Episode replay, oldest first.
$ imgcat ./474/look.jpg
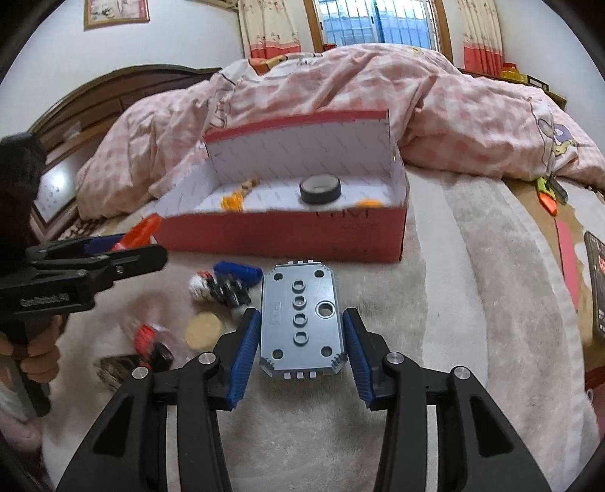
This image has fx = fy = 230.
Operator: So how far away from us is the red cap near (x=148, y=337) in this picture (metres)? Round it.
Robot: 0.13 m.
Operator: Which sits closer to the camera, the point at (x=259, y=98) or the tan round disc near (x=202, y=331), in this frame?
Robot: The tan round disc near (x=202, y=331).
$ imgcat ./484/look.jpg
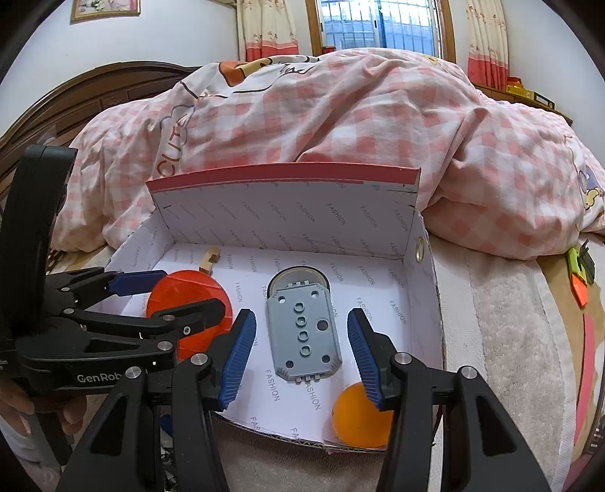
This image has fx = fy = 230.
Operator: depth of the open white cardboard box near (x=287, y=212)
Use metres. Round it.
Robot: 0.20 m.
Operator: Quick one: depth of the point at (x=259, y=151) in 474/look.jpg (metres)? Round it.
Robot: 0.31 m.
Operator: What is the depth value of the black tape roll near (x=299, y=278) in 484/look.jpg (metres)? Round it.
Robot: 0.18 m.
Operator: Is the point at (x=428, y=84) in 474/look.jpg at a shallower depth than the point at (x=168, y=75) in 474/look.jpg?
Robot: Yes.
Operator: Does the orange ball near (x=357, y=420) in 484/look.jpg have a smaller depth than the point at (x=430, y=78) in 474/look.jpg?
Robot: Yes.
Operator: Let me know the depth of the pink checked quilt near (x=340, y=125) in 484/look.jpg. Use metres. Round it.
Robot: 0.18 m.
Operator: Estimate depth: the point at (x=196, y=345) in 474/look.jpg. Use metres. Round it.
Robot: 0.14 m.
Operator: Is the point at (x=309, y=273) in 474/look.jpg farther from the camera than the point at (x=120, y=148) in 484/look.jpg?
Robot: No.
